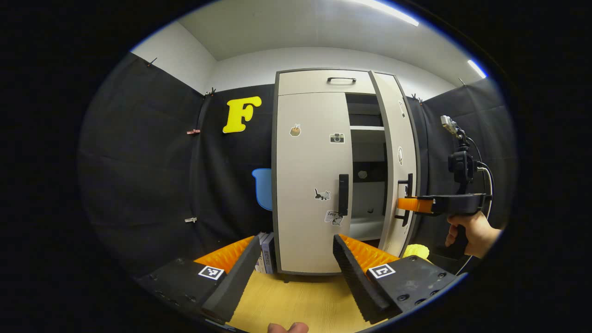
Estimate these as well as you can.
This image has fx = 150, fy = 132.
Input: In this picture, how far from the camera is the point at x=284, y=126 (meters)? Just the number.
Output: 0.497
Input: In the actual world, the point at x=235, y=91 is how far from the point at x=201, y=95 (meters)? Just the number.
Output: 0.294
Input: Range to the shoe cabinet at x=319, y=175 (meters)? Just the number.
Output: 0.474
